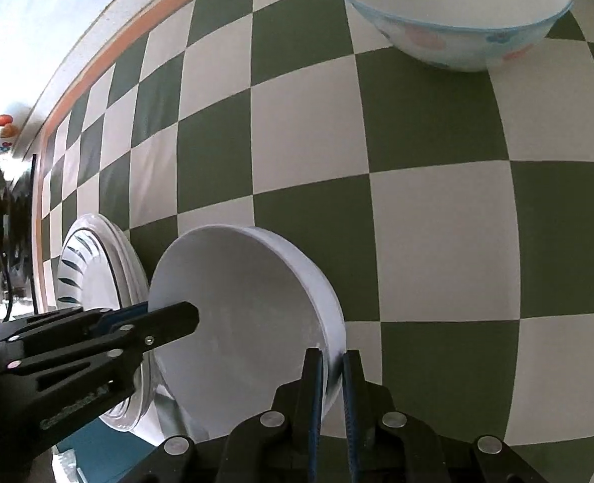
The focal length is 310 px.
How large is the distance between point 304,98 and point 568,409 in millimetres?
238

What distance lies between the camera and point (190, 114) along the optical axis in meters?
0.224

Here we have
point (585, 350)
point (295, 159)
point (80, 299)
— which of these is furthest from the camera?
point (80, 299)

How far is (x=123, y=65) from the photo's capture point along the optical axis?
0.957 feet

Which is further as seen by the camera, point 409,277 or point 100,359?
point 409,277

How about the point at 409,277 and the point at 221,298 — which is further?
the point at 221,298

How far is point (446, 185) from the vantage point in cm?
13.9

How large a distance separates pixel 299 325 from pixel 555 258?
0.137 m

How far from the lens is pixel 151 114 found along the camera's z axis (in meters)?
0.251

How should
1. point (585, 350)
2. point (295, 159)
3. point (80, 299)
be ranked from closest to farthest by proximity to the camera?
point (585, 350), point (295, 159), point (80, 299)

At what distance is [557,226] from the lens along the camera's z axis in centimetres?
11.1

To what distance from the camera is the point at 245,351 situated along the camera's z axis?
171 mm

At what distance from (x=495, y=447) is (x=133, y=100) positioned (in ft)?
1.213

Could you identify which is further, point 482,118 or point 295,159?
point 295,159

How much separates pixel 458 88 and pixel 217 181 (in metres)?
0.160

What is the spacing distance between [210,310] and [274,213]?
0.068 m

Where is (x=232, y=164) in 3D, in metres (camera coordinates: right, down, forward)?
(-0.043, -0.052, 0.202)

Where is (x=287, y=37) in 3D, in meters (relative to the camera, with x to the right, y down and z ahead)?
(-0.010, -0.142, 0.183)

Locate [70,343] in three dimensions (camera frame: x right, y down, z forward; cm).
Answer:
(-13.3, 5.2, 13.7)

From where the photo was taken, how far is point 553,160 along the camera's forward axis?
0.112m

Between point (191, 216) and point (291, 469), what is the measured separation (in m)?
0.192

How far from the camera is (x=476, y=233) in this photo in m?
0.132

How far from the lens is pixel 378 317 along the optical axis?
15.6cm
